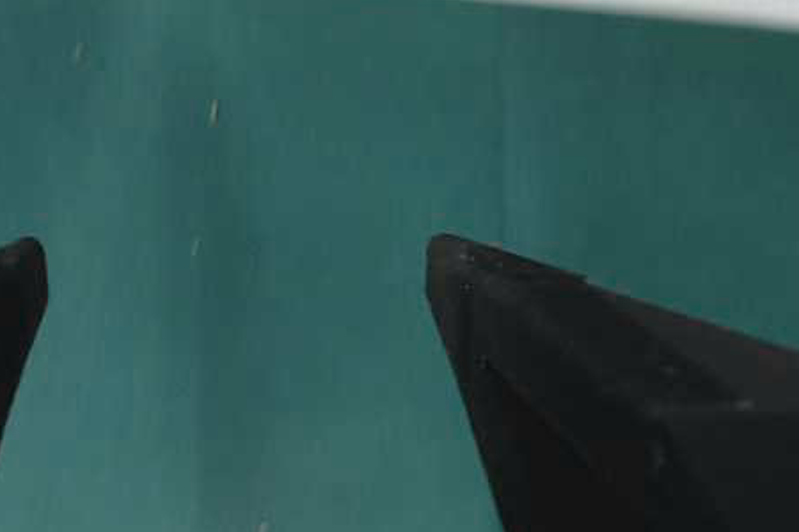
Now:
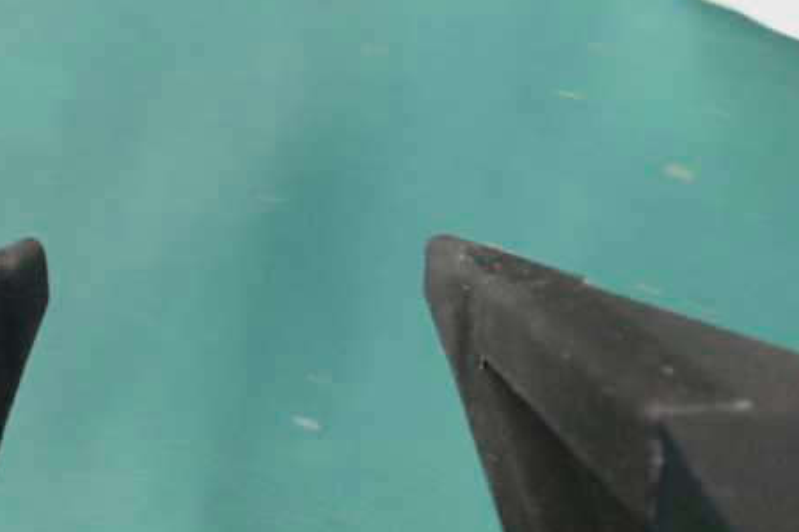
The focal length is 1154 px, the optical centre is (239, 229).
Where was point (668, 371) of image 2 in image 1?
on the gripper
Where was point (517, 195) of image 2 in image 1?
[46, 184]
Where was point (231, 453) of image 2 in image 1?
out of view
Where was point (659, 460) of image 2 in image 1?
on the gripper
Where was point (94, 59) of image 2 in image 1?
out of view
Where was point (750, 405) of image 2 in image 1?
on the gripper
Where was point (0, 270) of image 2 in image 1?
on the gripper
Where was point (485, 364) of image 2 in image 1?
on the gripper
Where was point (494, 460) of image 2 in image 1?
on the gripper
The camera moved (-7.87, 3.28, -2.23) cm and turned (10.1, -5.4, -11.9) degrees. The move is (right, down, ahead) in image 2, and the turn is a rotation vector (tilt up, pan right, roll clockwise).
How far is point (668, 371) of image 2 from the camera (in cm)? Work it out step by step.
Match in image 1: it moves with the camera, so can't triangulate
Depth by eye ≈ 9.7 cm
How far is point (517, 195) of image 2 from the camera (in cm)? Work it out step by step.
Match in image 1: (46, 184)
Lens distortion: small
Without the rotation = (46, 184) rotated by (-10.1, 5.4, 11.9) degrees = (147, 359)
Shift in x = 147 − 517 = -370 px
Pixels from centre = 147 − 239 = -92 px
Depth = (focal length × move right − pixels from centre × move ahead) / shift = (1154 × (-7.87) − (-92) × (-2.23)) / (-370) = (-9081.98 − 205.16) / (-370) = -9287.14 / (-370) = 25.1 cm
